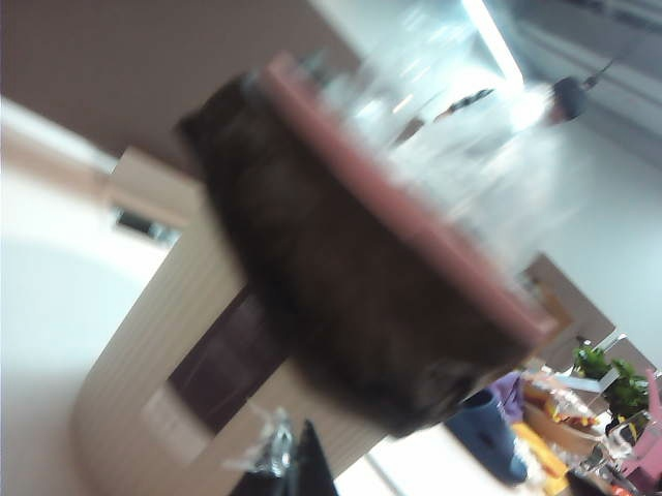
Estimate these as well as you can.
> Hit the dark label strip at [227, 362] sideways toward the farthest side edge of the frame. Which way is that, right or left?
Right
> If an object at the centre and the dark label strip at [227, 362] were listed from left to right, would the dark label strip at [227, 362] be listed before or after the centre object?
Before
